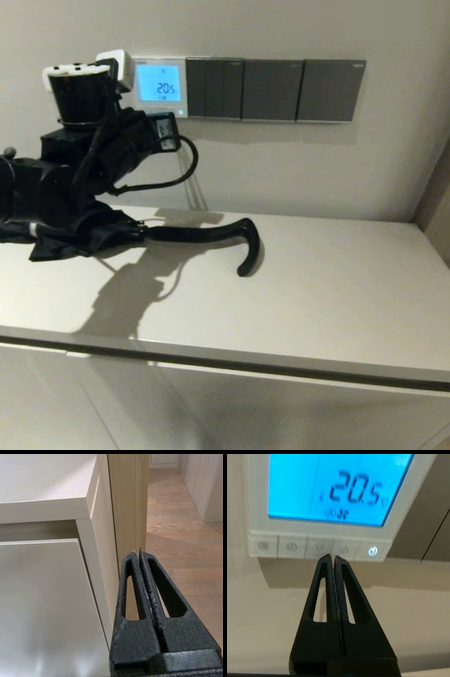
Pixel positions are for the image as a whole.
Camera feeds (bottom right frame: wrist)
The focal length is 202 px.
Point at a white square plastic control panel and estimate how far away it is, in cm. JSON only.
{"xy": [256, 500], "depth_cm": 9.9}
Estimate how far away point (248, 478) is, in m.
0.09
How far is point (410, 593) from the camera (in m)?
0.19
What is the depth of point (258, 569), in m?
0.14
